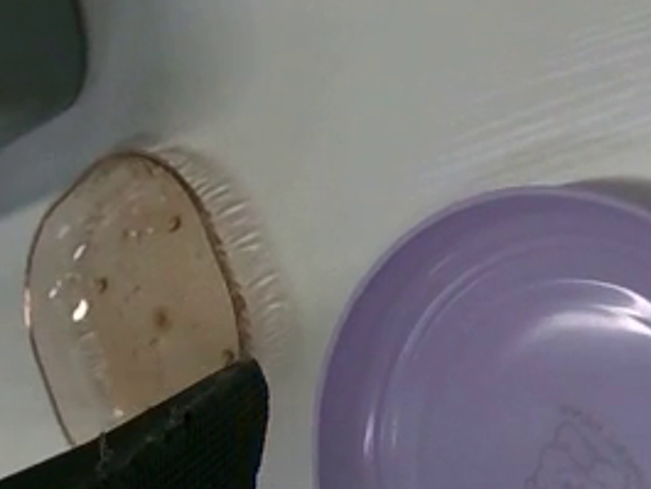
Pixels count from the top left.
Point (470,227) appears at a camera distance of 31.8 cm.
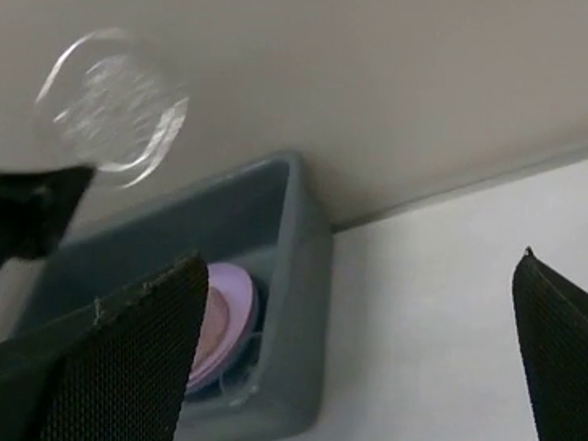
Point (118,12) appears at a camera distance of 72.3 cm.
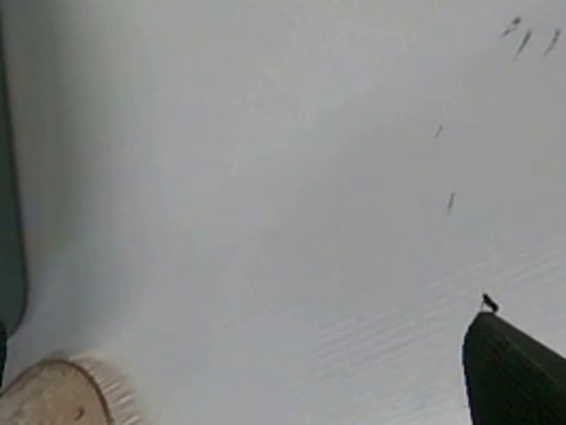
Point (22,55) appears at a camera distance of 64.0 cm.
